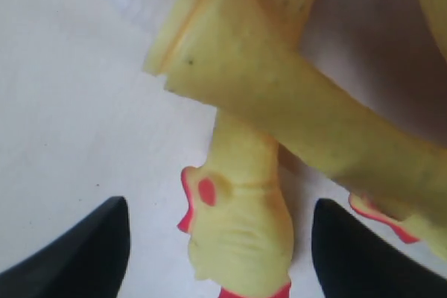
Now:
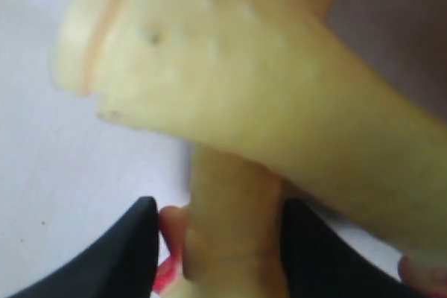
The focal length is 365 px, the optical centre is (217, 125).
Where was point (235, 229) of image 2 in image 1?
[248, 169]
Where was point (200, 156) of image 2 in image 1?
[225, 121]
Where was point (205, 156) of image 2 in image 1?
[230, 120]
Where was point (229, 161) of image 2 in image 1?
[245, 123]
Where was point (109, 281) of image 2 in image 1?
on the gripper
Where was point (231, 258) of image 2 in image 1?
[245, 189]
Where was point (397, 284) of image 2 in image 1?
on the gripper
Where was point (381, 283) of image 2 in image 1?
on the gripper
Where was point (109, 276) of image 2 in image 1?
on the gripper
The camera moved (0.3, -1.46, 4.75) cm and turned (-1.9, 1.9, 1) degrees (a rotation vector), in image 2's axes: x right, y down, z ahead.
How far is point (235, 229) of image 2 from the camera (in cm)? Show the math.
In image 1: (248, 169)
Lens distortion: small
Corrected for the turn = (248, 169) rotated by (1.9, -1.9, -1) degrees = (236, 156)
Parallax in y = 156 − 229 = -73 px
Pixels from centre = 156 − 125 = 31 px
Depth = (focal length × move down − pixels from centre × move ahead) / parallax = (365 × (-1.46) − 31 × 4.75) / (-73) = (-532.9 − 147.25) / (-73) = -680.15 / (-73) = 9.3 cm
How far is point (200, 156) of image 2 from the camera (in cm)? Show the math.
In image 1: (225, 121)
Lens distortion: small
Corrected for the turn = (225, 121) rotated by (1.9, -1.9, -1) degrees = (213, 109)
Parallax in y = 109 − 156 = -47 px
Pixels from centre = 109 − 125 = -16 px
Depth = (focal length × move down − pixels from centre × move ahead) / parallax = (365 × (-1.46) − (-16) × 4.75) / (-47) = (-532.9 − (-76)) / (-47) = -456.9 / (-47) = 9.7 cm
